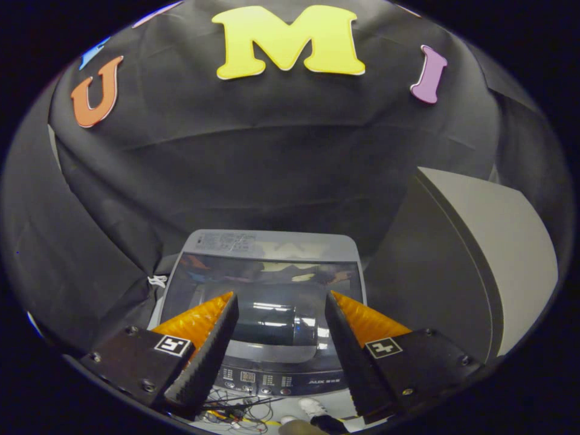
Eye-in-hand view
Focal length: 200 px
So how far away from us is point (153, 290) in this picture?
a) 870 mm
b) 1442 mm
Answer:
a)
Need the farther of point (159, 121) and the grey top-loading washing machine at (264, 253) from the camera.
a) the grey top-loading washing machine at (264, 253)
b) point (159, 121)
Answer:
b)
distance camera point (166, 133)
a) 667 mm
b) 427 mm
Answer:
b)
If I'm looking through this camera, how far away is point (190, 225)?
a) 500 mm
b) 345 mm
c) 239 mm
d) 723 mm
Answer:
d)
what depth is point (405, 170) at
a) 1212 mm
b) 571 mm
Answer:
b)
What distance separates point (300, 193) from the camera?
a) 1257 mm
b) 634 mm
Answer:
b)
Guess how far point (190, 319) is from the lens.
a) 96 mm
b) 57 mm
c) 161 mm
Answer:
a)
